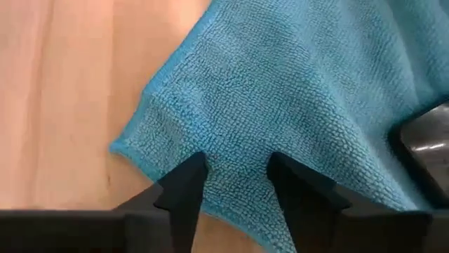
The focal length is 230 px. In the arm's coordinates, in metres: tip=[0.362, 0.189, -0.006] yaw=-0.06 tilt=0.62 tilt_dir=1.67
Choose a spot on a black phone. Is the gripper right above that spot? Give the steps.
Black phone: pixel (421, 134)
Where the gripper would land: (245, 164)
Error right in the image ≈ 0.083 m
Error up in the image ≈ 0.014 m
Image right, in the arm's axes = (cos(yaw), sin(yaw)) = (cos(-0.06), sin(-0.06)) = (0.998, -0.060)
Image up, in the arm's axes = (-sin(yaw), cos(yaw)) = (0.060, 0.998)
Move = error right · image right + error up · image up = 0.083 · (0.998, -0.060) + 0.014 · (0.060, 0.998) = (0.084, 0.009) m
New position = tip + move = (0.362, 0.189) + (0.084, 0.009) = (0.446, 0.198) m
Length of the move = √(0.084² + 0.009²) = 0.084 m
Lined up (within 0.02 m)? 0.084 ≥ 0.02, so no
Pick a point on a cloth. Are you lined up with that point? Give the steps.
Cloth: pixel (293, 76)
Where the gripper would land: (245, 164)
Error right in the image ≈ 0.024 m
Error up in the image ≈ 0.043 m
Image right, in the arm's axes = (cos(yaw), sin(yaw)) = (cos(-0.06), sin(-0.06)) = (0.998, -0.060)
Image up, in the arm's axes = (-sin(yaw), cos(yaw)) = (0.060, 0.998)
Move = error right · image right + error up · image up = 0.024 · (0.998, -0.060) + 0.043 · (0.060, 0.998) = (0.027, 0.041) m
New position = tip + move = (0.362, 0.189) + (0.027, 0.041) = (0.389, 0.230) m
Length of the move = √(0.027² + 0.041²) = 0.049 m
Lined up (within 0.02 m)? 0.049 ≥ 0.02, so no
